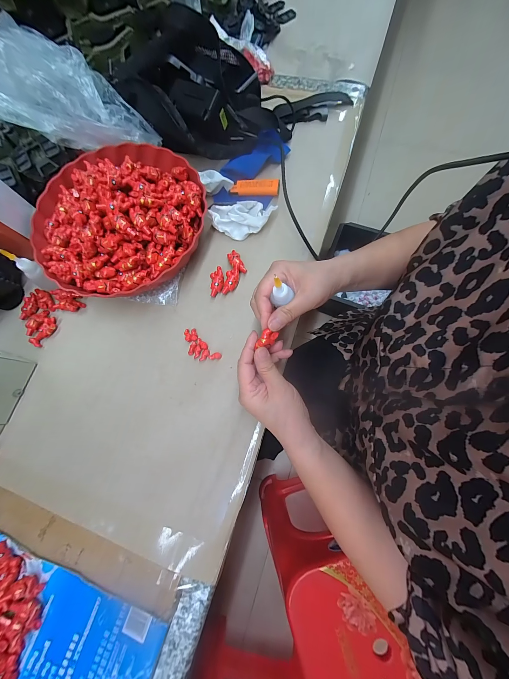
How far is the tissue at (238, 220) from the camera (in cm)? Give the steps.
Edge pixels: (208, 215), (277, 206)
Real size: about 10.6 cm
Apparent size = sqrt((277 - 208)^2 + (215 - 206)^2) = 70 px
Focal length: about 240 px
Distance = focal length * real size / apparent size = 240 * 10.6 / 70 = 36.3 cm
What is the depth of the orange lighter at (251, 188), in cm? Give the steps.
Edge pixels: (230, 189), (279, 188)
Real size: about 7.7 cm
Apparent size = sqrt((279 - 230)^2 + (189 - 188)^2) = 49 px
Distance = focal length * real size / apparent size = 240 * 7.7 / 49 = 37.7 cm
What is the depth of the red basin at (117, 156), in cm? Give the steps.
Edge pixels: (32, 217), (205, 217)
Real size: about 24.6 cm
Apparent size = 205 - 32 = 173 px
Distance = focal length * real size / apparent size = 240 * 24.6 / 173 = 34.1 cm
